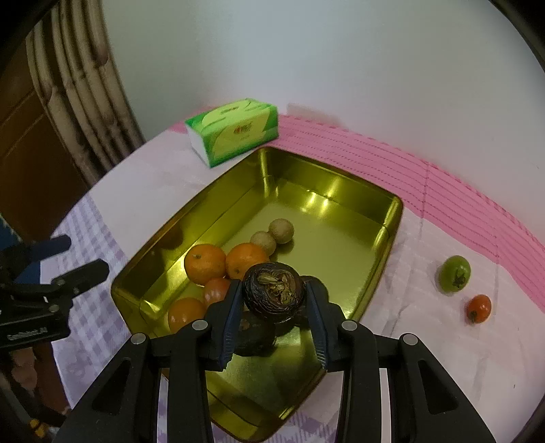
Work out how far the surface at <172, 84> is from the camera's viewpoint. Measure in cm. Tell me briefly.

The surface at <172, 84> appears at a camera distance of 51.8 cm.

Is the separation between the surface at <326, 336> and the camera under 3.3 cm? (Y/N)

N

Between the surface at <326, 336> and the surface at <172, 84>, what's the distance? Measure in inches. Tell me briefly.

The straight-line distance between the surface at <326, 336> and the surface at <172, 84> is 30.8 in.

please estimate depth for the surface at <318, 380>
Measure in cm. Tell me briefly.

The depth of the surface at <318, 380> is 9.8 cm.

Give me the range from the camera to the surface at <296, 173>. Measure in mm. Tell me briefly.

The surface at <296, 173> lies at roughly 245 mm from the camera.

